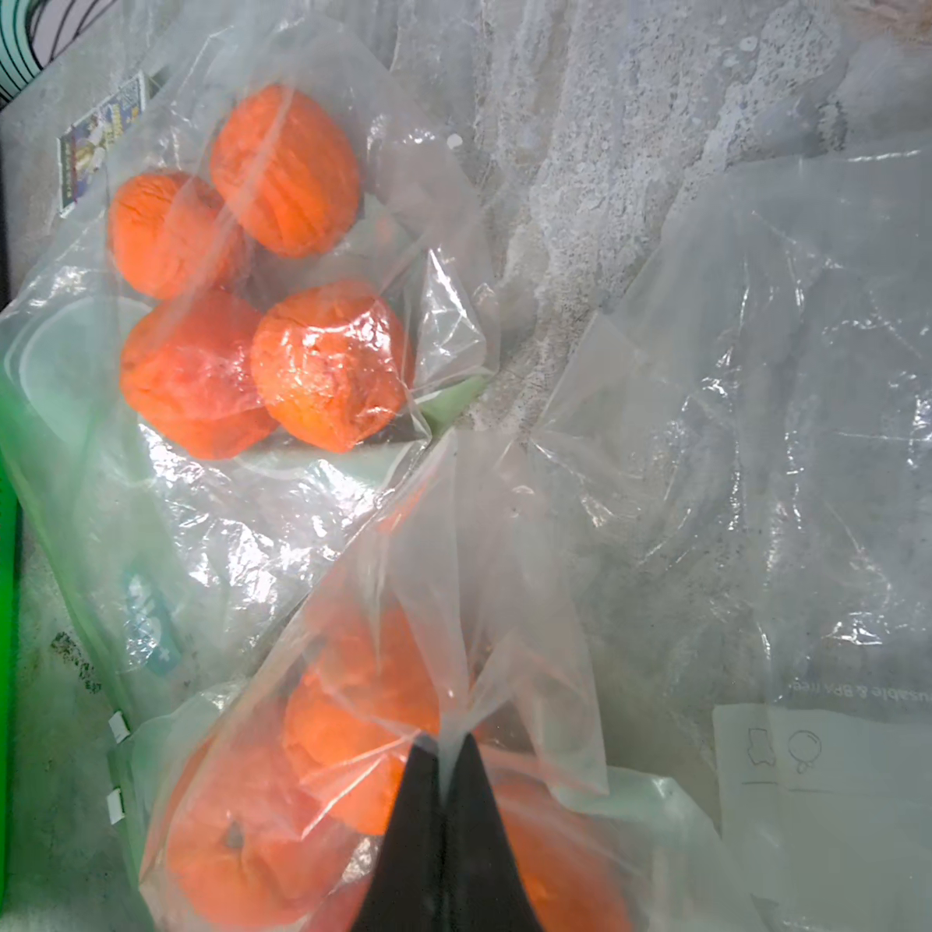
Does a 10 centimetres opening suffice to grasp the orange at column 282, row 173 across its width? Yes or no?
Yes
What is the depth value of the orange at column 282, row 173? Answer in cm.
Around 22 centimetres
